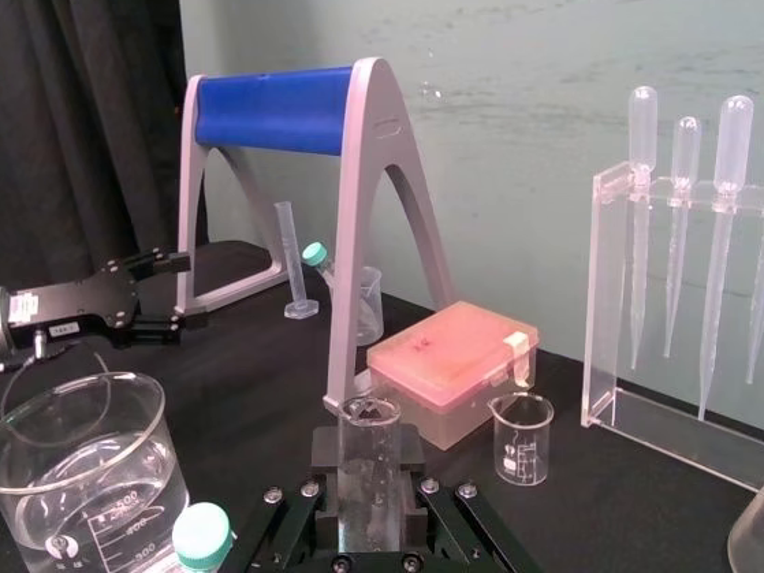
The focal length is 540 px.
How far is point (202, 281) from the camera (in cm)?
76.5
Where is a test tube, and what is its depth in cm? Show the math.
Pixel: (369, 491)
Opposite edges: (338, 474), (399, 474)
Apparent span = 399 - 338 = 61 px
Real span ~ 1.7 cm
Distance from the camera = focal length * real span / apparent span = 540 * 1.7 / 61 = 15.0 cm
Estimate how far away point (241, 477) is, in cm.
39.7
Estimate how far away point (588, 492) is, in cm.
34.3
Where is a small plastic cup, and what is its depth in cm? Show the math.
Pixel: (524, 415)
Opposite edges: (521, 393), (521, 484)
Apparent span = 484 - 393 = 91 px
Real span ~ 5.9 cm
Distance from the camera = focal length * real span / apparent span = 540 * 5.9 / 91 = 35.0 cm
